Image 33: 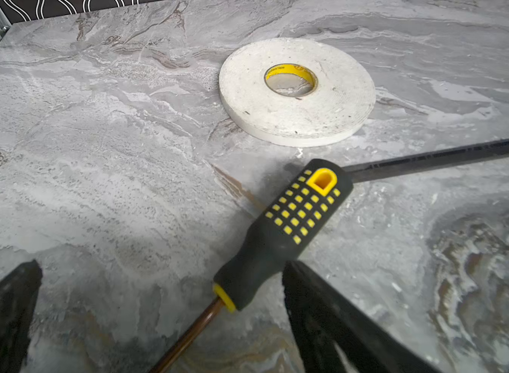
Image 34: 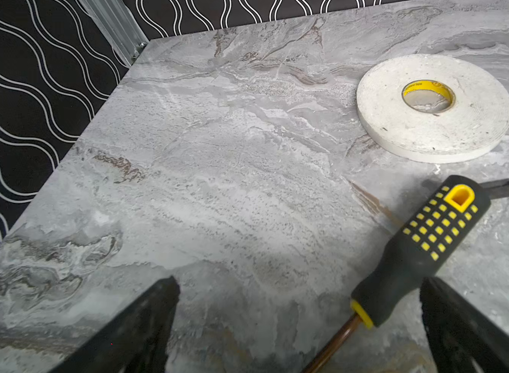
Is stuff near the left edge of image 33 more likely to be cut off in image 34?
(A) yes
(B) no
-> B
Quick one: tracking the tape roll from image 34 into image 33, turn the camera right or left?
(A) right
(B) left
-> B
